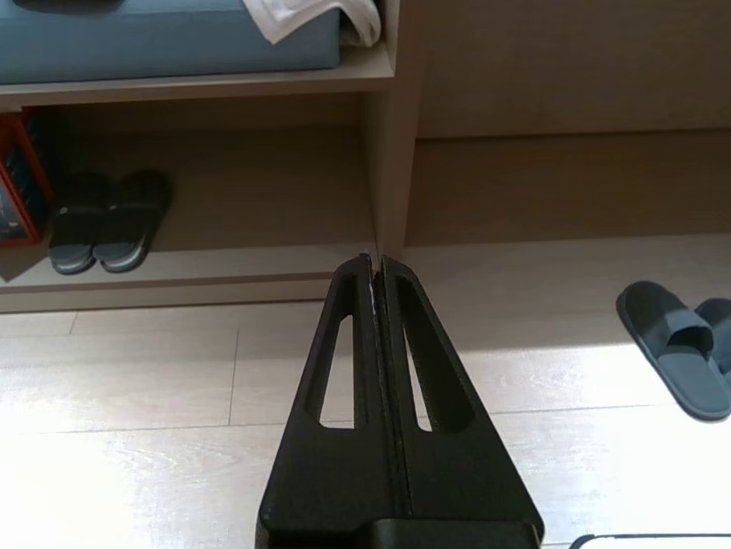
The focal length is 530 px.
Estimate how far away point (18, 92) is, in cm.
67.5
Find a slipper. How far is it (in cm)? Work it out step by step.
Location: (670, 332)
Edges: (636, 282), (729, 415)
Apparent span = √((729 - 636)² + (415 - 282)²) = 162 px
True span ≈ 26.1 cm
Depth = focal length · true span / apparent span = 530 · 26.1 / 162 = 85.4 cm
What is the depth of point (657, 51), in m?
1.175
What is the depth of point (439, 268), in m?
1.033
